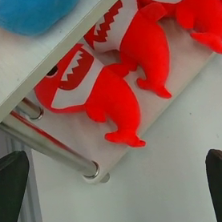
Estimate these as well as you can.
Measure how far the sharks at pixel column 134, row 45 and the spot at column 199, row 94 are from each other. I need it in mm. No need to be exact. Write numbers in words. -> one hundred sixty-two millimetres
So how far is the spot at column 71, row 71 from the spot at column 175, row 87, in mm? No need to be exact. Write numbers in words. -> one hundred seventy-seven millimetres
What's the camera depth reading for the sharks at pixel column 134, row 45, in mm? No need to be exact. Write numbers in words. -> five hundred eleven millimetres
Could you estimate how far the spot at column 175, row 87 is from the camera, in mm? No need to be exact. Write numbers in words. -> five hundred thirty-one millimetres
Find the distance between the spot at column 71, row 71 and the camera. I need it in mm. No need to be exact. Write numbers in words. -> four hundred ninety-five millimetres
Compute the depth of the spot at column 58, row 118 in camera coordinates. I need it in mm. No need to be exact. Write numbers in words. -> five hundred seventy-two millimetres
